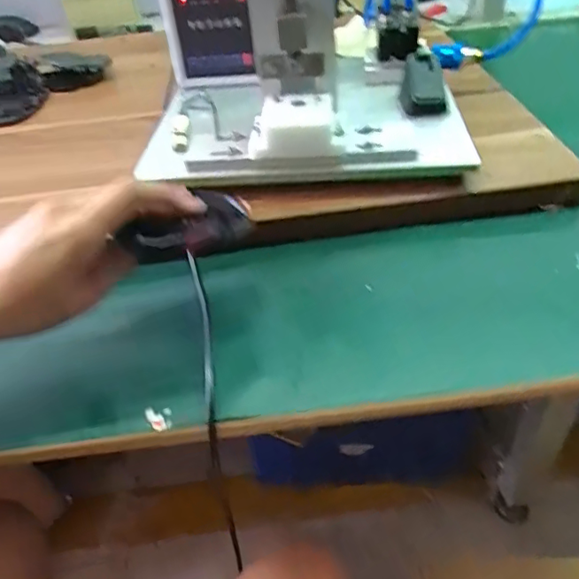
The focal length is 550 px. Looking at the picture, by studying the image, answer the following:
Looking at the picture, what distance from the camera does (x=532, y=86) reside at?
1054mm

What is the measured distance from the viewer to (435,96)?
0.55 metres

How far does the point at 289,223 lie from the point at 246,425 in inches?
7.58

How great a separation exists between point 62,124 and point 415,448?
0.78m

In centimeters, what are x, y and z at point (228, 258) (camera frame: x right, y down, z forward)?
(-5.3, -2.7, 48.0)

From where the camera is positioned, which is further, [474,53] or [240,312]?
[474,53]

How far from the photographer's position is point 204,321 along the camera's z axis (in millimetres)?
385

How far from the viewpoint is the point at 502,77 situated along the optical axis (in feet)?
3.40

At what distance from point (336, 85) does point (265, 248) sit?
0.589ft

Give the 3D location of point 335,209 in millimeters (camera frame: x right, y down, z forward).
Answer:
(41, -70, 484)

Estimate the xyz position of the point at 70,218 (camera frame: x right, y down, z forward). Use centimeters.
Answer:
(-13.0, -4.2, 33.0)

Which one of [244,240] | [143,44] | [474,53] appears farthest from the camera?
[143,44]

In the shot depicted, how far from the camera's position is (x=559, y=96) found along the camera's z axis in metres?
1.06

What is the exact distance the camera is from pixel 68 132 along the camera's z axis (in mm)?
649

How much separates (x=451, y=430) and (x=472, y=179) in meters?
0.63

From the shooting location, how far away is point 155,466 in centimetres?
96.5

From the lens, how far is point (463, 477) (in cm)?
104.6

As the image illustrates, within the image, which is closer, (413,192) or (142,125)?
(413,192)

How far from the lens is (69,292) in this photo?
1.144 feet

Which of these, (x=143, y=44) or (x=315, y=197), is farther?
(x=143, y=44)

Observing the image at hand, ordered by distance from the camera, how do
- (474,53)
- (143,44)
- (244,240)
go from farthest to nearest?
1. (143,44)
2. (474,53)
3. (244,240)

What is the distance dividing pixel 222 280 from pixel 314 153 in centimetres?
13.6

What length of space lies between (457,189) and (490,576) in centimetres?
47.8
